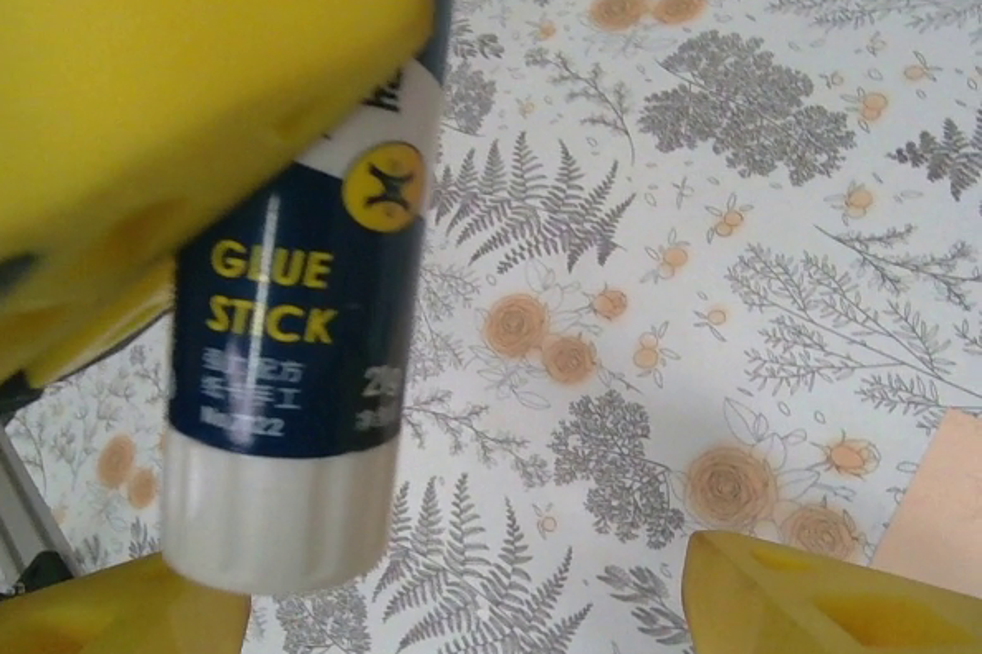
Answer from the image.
1. Which way should the camera pan to bring the letter @ (227,265) to the middle of the frame: right or left?
Left.
2. Suppose the letter @ (227,265) gets flicked horizontally so it leaves the picture as soon as possible. Does it go right or left?
Left.
